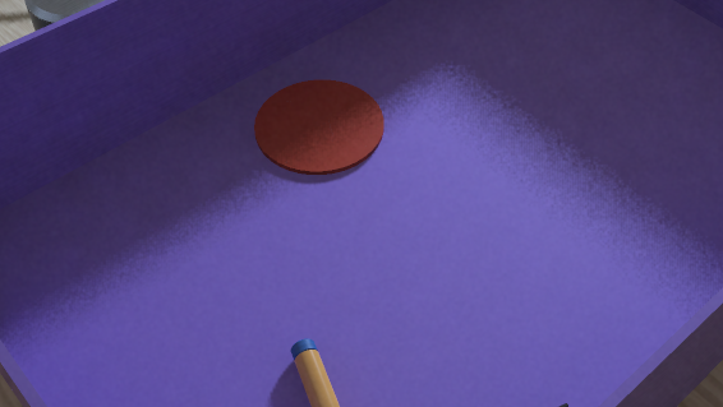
Query: If I'm looking through this camera, how far away is the coaster at column 318, row 126 in centimetres? Number only.
Result: 67.0
Query: If I'm looking through this camera, how far away is the marker at column 323, row 401 in centimetres? Number only.
Result: 51.7
Query: If I'm looking through this camera, how far away is the spot at column 64, row 389 in centimetres? Number only.
Result: 54.3
Query: If I'm looking through this camera, how far away is the spot at column 449, row 377 in centimetres? Number only.
Result: 54.1
Query: If I'm looking through this camera, how far away is the spot at column 340, row 374 in centimetres? Number only.
Result: 54.4
Query: If I'm looking through this camera, how far away is the spot at column 654, row 92 in centimetres? Number only.
Result: 69.3
